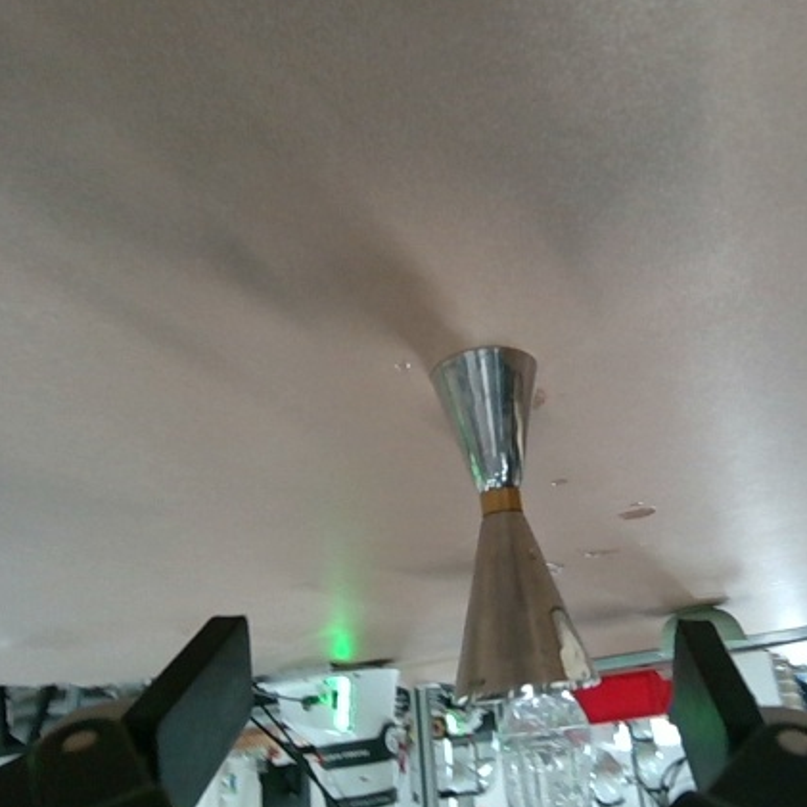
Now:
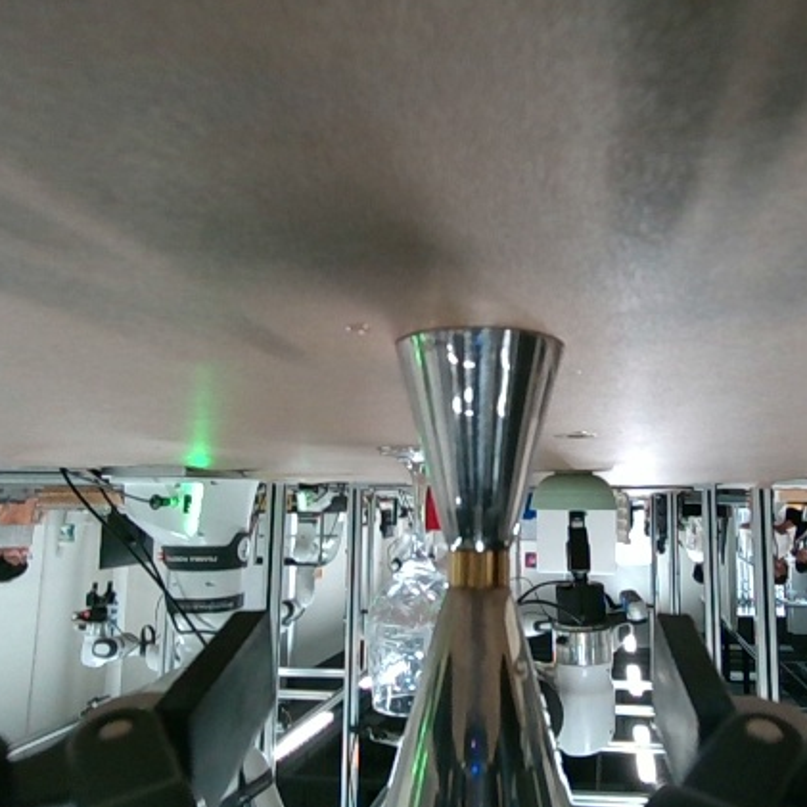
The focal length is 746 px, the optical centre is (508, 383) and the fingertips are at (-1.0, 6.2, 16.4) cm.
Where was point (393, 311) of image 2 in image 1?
[418, 344]
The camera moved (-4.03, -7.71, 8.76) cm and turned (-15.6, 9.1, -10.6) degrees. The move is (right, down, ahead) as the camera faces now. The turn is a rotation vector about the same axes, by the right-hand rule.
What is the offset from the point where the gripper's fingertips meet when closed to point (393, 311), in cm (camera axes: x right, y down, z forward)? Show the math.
In image 1: (418, 344)
Lens distortion: small
Without the rotation = (418, 344) rotated by (15.6, -9.1, 10.6) degrees = (315, 98)
Parallax in y = 98 - 311 = -213 px
Pixels from centre = 98 - 383 = -285 px
Depth = (focal length * move down - pixels from centre * move ahead) / parallax = (746 * (-7.71) - (-285) * 8.76) / (-213) = (-5751.66 - (-2496.6)) / (-213) = -3255.06 / (-213) = 15.3 cm
Right of the camera = (x - centre x) * depth / focal length = (393 - 508) * 15.3 / 746 = -2.4 cm
Down from the camera = (y - centre y) * depth / focal length = (311 - 383) * 15.3 / 746 = -1.5 cm
Offset = (right, down, depth) - fingertips = (-2.4, -1.5, 15.3) - (-1.0, 6.2, 16.4) = (-1.4, -7.7, -1.1) cm
If I closed now, would that point be between the fingertips? no
